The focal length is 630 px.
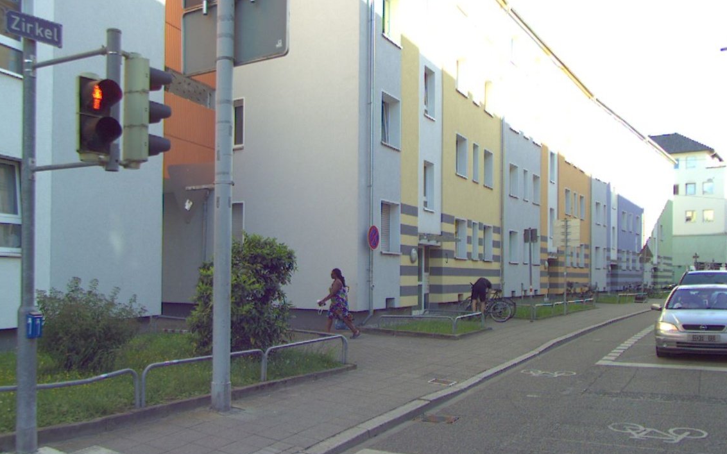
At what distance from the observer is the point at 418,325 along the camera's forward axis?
50.4 ft

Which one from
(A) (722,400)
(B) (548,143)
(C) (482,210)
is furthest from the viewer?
(B) (548,143)

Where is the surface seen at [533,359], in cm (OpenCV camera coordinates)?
(319, 244, 1234)

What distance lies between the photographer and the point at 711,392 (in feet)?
28.8

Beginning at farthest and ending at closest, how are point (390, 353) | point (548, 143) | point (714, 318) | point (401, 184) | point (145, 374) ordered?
point (548, 143) → point (401, 184) → point (714, 318) → point (390, 353) → point (145, 374)

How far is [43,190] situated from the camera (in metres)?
10.2

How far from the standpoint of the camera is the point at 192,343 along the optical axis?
9.20 meters

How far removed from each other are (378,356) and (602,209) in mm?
37205

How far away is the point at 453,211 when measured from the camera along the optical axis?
872 inches

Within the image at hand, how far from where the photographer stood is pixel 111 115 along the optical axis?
486 centimetres

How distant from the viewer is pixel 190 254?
1787 cm

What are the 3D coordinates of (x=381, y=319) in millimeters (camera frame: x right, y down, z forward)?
(457, 2368, 16982)

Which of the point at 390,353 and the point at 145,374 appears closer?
the point at 145,374

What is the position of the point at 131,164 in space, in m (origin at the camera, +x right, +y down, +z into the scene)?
(-1.89, -0.49, 4.99)

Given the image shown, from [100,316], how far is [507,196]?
23.1 metres

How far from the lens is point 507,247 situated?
2904 centimetres

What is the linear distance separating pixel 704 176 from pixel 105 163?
82.3 metres

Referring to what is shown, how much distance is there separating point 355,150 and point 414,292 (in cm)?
512

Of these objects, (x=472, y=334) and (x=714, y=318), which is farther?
(x=472, y=334)

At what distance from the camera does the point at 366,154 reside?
1620 centimetres

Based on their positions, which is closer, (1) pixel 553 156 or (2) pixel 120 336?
(2) pixel 120 336

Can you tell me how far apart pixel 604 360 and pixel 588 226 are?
30983 mm

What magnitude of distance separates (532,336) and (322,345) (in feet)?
19.1
